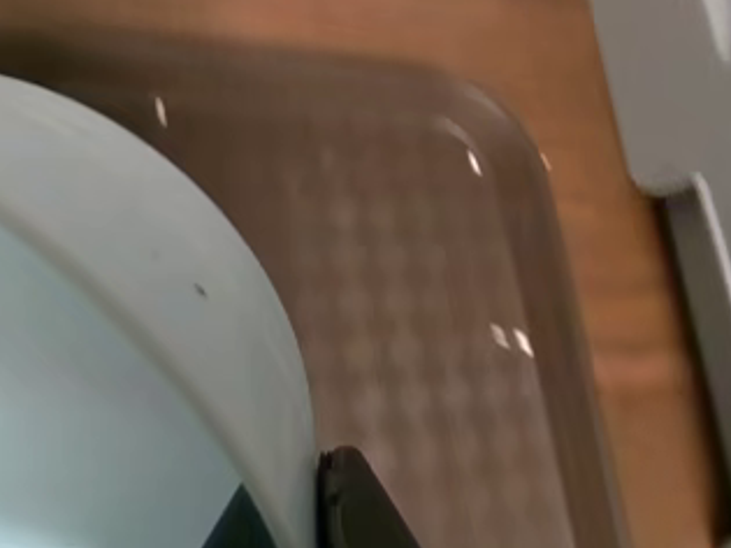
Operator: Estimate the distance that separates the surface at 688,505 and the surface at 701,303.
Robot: Somewhere around 8.3 cm.
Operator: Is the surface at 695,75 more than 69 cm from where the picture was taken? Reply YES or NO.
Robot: NO
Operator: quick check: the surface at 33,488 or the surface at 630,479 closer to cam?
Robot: the surface at 33,488
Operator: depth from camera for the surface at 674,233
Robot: Estimated at 34.8 cm.
